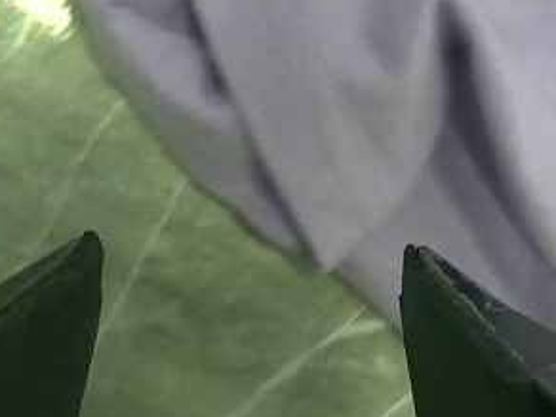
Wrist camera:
In this image, the depth of the surface at [410, 233] is roughly 0.194 meters.
The distance from the camera to the surface at [549, 278] exceeds that to the surface at [541, 336] by 0.096 meters.
The surface at [248, 299] is farther from the camera than the surface at [457, 372] by 0.084 meters.
Seen from the camera, the surface at [406, 178] lies at a depth of 0.163 meters.
Seen from the camera, the surface at [139, 267] lies at a depth of 0.175 meters.
